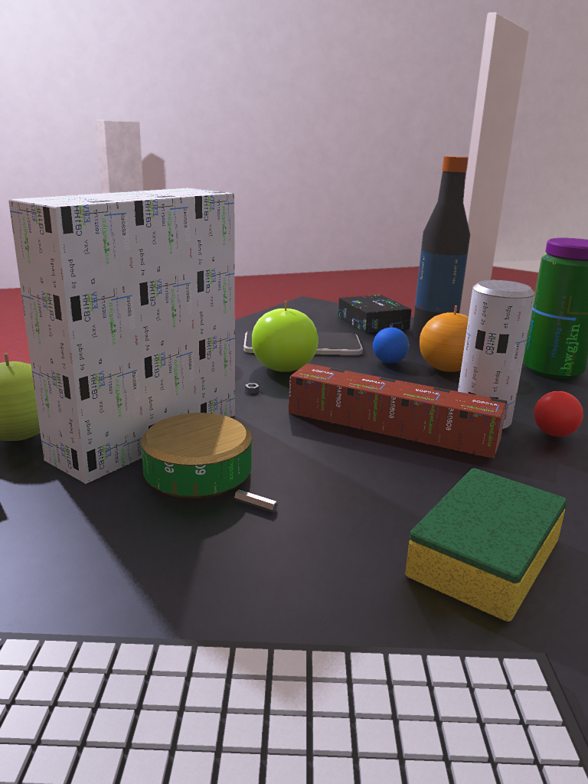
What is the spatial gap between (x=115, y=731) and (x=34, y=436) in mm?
338

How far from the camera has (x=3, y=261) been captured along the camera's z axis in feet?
12.43

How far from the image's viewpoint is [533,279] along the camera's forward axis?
4.59 meters

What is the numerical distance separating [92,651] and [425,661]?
0.538ft

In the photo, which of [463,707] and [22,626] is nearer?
[463,707]

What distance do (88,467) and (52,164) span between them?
3.73 m

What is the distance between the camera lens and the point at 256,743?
26.5cm

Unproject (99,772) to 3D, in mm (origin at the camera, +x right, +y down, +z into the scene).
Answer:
(-77, 152, 250)

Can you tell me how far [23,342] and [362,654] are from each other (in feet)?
9.64

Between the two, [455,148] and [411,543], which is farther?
[455,148]

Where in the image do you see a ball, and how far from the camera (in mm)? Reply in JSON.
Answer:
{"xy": [558, 413], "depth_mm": 562}

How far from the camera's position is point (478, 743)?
0.880ft

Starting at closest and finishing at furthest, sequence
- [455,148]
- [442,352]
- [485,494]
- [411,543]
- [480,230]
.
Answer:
[411,543]
[485,494]
[442,352]
[480,230]
[455,148]

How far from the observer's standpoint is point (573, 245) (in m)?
0.67

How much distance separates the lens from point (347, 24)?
4.04 metres

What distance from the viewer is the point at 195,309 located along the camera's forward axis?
0.53m

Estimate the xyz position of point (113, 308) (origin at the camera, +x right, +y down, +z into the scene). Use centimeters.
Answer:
(-13.1, -6.1, 45.9)

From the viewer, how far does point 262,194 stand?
13.898 ft
